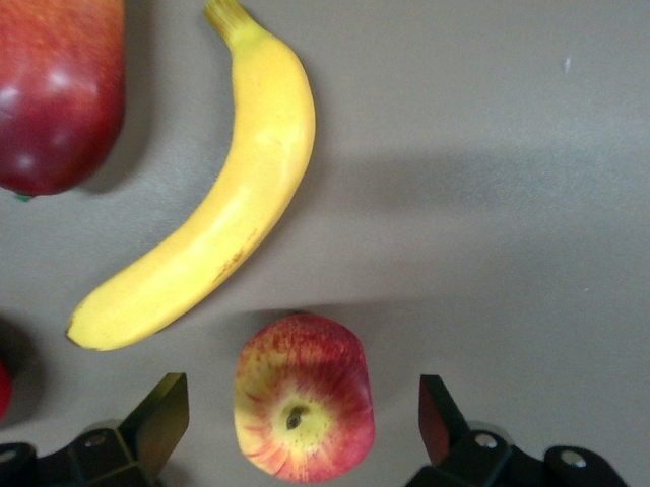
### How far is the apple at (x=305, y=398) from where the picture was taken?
0.165m.

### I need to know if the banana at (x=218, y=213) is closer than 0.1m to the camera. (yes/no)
No.

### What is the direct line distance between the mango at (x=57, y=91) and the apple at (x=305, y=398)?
0.162m.

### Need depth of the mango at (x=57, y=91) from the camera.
0.159m.

